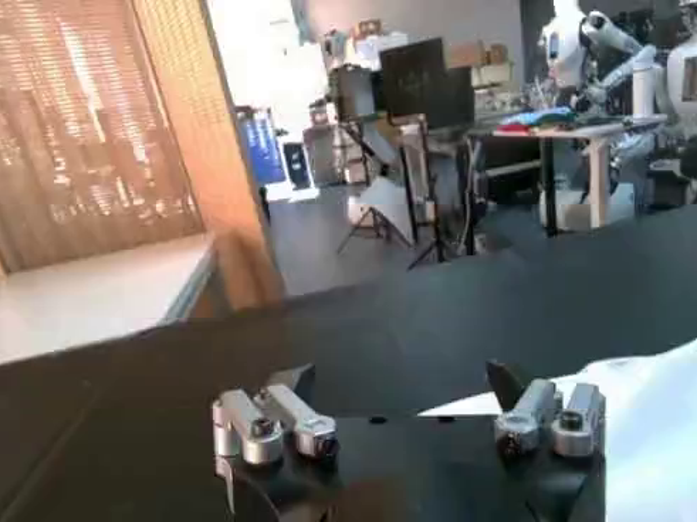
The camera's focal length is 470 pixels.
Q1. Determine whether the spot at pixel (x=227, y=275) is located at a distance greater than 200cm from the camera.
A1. no

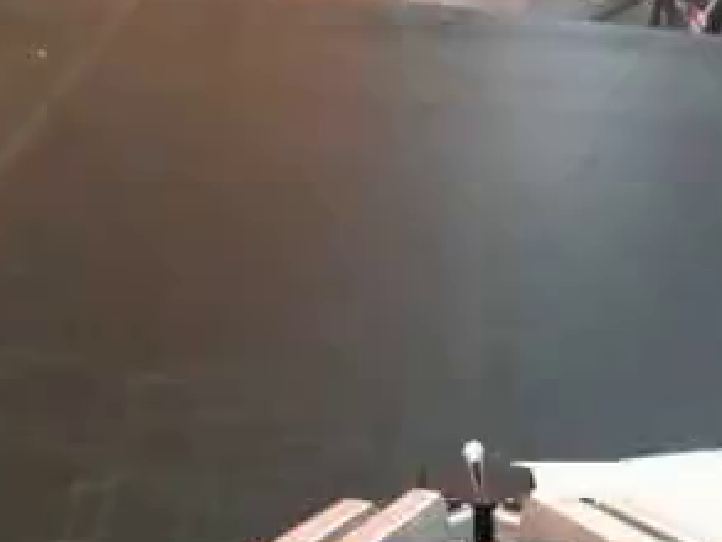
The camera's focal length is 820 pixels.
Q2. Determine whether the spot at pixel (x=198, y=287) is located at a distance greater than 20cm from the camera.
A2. yes

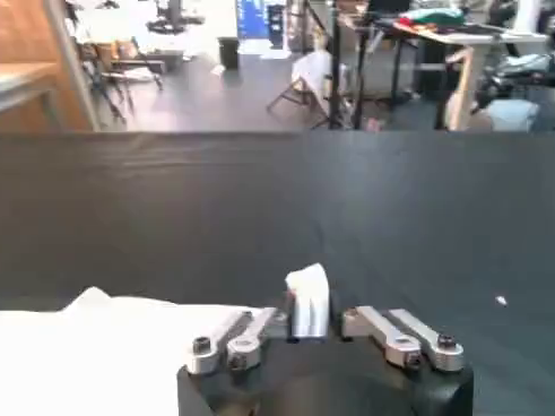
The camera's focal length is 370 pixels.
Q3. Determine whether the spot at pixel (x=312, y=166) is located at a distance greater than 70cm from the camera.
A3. no

